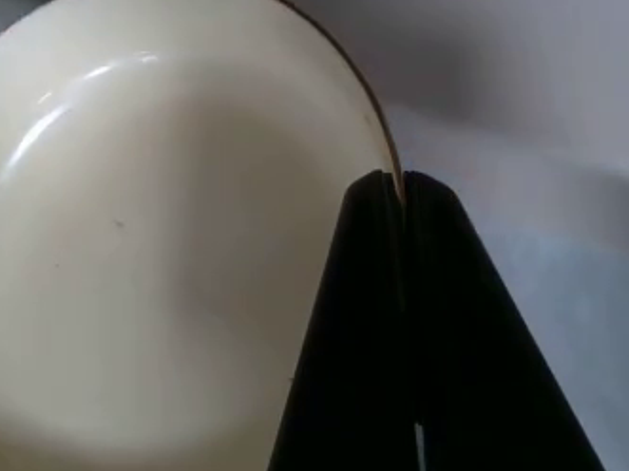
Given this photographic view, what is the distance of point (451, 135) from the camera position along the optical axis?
270mm

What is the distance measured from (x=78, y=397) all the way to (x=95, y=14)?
0.347 feet

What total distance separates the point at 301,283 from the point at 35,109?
9.5 centimetres

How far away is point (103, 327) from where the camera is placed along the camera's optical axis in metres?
0.178

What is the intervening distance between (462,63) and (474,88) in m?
0.012

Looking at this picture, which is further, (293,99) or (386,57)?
(386,57)

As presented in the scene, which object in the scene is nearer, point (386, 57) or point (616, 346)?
point (386, 57)

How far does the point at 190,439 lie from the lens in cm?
17.0

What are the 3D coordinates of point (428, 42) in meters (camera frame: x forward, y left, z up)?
(0.274, -0.051, 0.086)

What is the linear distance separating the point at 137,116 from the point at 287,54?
4.9cm

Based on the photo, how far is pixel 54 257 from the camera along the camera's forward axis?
0.182 metres

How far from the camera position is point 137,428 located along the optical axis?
174 millimetres

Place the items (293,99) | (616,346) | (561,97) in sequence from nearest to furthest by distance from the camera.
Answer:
1. (293,99)
2. (561,97)
3. (616,346)

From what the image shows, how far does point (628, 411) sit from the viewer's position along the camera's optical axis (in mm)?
592

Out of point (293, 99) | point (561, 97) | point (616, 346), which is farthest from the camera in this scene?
point (616, 346)

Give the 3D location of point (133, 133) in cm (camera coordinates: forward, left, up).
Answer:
(18.0, 5.1, 2.9)

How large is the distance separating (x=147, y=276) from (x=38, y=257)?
0.033m

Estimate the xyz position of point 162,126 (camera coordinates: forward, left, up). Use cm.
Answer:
(17.8, 4.2, 3.1)

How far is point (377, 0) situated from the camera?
280mm

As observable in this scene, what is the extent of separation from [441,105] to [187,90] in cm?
13.3

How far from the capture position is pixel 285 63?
6.43 inches

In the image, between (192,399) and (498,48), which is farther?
(498,48)

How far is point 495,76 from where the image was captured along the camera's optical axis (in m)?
0.265
